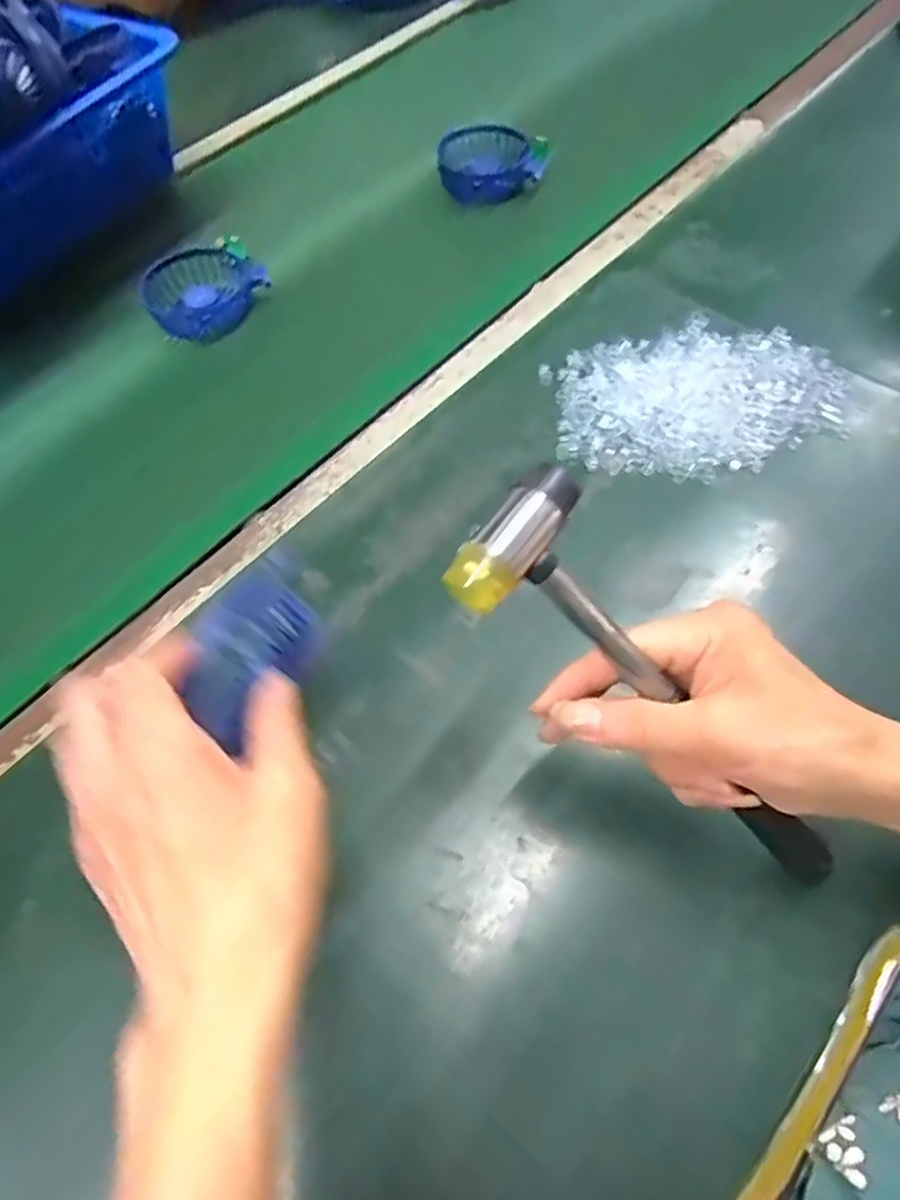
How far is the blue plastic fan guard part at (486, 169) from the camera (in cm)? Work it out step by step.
Endpoints: (437, 164), (547, 164)
True size ≈ 10.7 cm
Size in the image = 547 − 437 = 110 px
Focal length ≈ 690 px
Depth = focal length × true size ÷ size in the image = 690 × 10.7 ÷ 110 = 67.1 cm
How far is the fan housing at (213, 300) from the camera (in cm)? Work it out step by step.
Endpoints: (140, 285), (271, 285)
True size ≈ 11.2 cm
Size in the image = 271 − 140 = 131 px
Depth = focal length × true size ÷ size in the image = 690 × 11.2 ÷ 131 = 59.0 cm
